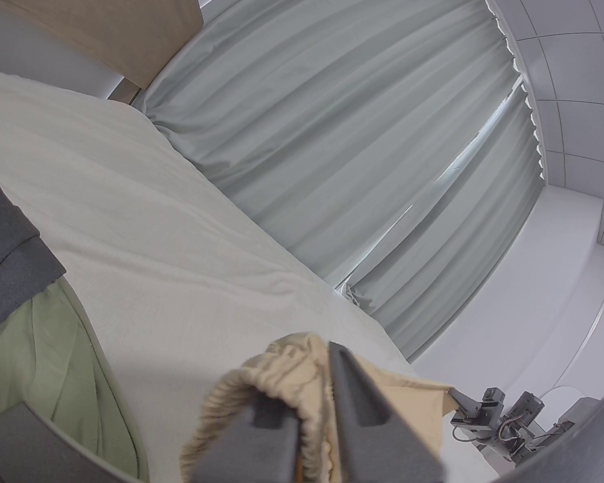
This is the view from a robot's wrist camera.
Compute the depth of the spot at [305, 114] in camera coordinates. Answer: About 35.1 inches.
Compute the depth of the spot at [165, 224] in camera coordinates. Answer: About 13.5 inches.
Compute the depth of the spot at [159, 299] in camera coordinates. Answer: About 8.6 inches.
Compute the depth of the spot at [498, 301] in camera coordinates. Answer: About 60.0 inches.
Compute the depth of the spot at [438, 287] in camera coordinates. Answer: About 60.1 inches.
Compute the depth of the spot at [451, 122] in camera coordinates. Answer: About 41.1 inches.
need distance the spot at [159, 299] to the spot at [498, 301] Answer: Around 97.9 inches, point to point.
